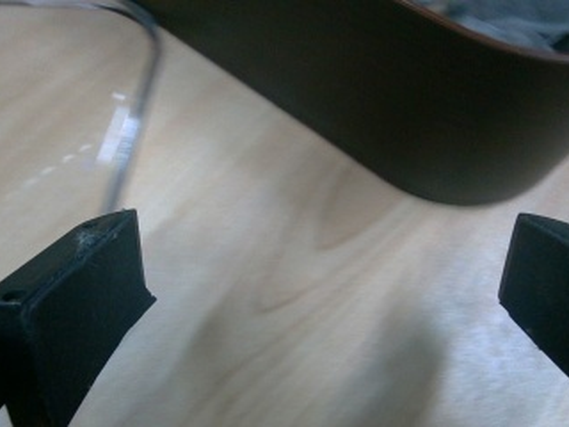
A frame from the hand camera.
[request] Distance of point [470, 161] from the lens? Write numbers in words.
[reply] Eleven centimetres
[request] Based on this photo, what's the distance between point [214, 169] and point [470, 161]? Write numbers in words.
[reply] Eight centimetres
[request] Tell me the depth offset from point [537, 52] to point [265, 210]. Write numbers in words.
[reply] Six centimetres
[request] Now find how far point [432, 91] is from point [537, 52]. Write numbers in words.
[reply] Two centimetres
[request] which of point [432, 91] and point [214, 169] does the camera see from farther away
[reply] Point [214, 169]
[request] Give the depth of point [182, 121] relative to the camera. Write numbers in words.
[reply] Fifteen centimetres
